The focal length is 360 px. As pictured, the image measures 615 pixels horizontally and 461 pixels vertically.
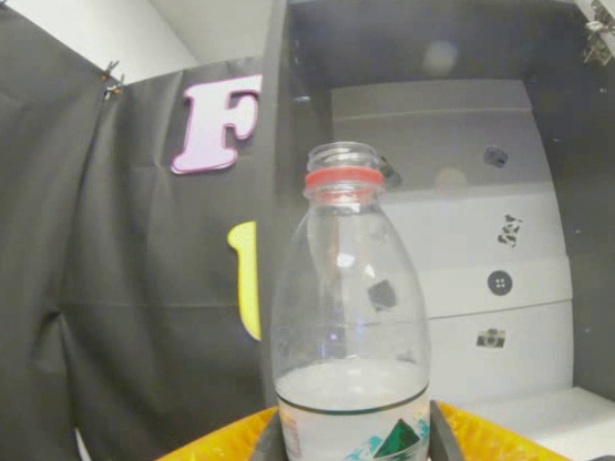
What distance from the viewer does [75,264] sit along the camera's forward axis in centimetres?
81.5

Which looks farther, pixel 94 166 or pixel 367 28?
pixel 94 166

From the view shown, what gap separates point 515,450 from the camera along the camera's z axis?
0.075 metres

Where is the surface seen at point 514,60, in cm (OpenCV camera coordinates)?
(35.3, -34.8, 48.0)

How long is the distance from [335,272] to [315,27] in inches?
18.04

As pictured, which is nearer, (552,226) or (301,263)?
(301,263)

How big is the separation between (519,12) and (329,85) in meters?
0.384

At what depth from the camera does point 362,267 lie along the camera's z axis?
10.8 centimetres

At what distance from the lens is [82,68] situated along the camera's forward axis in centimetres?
93.7

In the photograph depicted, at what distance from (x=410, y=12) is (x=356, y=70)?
192mm

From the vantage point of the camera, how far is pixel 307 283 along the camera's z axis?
111 millimetres

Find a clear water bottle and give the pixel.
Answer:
[349, 348]

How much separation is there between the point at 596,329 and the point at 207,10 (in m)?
2.611

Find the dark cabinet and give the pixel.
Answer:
(604, 270)

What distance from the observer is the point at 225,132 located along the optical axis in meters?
0.904

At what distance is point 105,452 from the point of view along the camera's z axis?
0.698 metres

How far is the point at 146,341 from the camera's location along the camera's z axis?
2.442ft

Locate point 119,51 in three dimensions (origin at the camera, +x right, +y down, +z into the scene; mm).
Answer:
(-1051, -1063, 1472)

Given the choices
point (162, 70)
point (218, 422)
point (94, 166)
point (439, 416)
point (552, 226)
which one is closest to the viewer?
point (439, 416)
